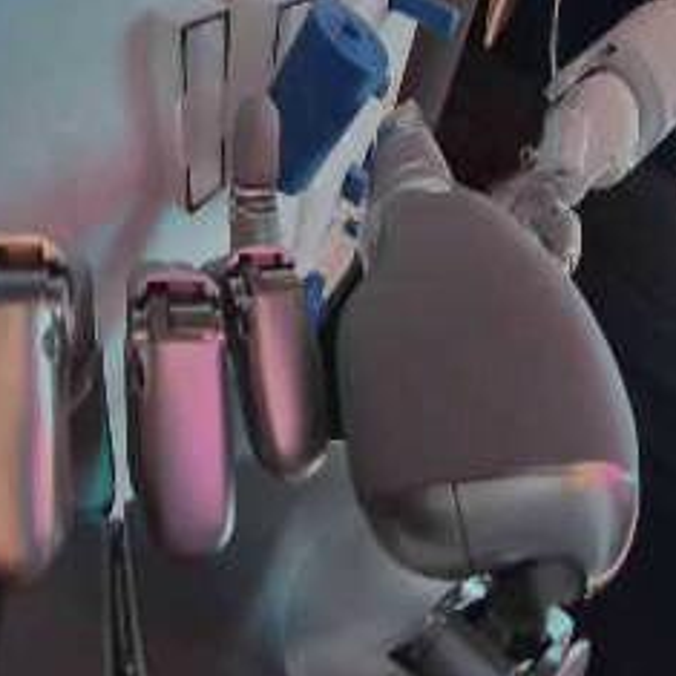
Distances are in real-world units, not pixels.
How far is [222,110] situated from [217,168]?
0.018 metres

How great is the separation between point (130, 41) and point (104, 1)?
0.013 meters

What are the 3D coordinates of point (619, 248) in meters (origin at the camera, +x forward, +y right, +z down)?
(1.528, 1.323, -0.262)

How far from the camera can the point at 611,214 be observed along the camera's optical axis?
164.3 cm

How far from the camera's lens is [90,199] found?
0.310ft

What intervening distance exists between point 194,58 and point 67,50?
35 mm

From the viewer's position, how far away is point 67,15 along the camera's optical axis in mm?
60

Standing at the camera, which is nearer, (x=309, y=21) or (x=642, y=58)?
(x=309, y=21)

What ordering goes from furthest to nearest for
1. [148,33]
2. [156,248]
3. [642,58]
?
[642,58]
[156,248]
[148,33]

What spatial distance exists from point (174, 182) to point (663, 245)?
7.671ft

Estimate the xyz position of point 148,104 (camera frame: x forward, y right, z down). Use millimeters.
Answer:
(96, -56, -53)

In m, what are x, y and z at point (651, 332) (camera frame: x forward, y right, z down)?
(1.319, 1.286, 0.055)

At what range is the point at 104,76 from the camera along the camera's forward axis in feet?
0.256

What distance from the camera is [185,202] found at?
0.122 metres

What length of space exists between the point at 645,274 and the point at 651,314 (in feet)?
0.700

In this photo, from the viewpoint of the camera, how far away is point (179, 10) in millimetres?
83

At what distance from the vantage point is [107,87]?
0.265ft

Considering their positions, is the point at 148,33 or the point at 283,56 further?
the point at 283,56

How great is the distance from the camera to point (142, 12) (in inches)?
3.04

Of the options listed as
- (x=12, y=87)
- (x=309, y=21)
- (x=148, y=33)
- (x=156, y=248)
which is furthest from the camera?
(x=156, y=248)

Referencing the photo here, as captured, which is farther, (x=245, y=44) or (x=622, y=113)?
(x=622, y=113)

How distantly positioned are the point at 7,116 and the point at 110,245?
0.053 meters

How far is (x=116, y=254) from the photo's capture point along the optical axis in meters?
0.116
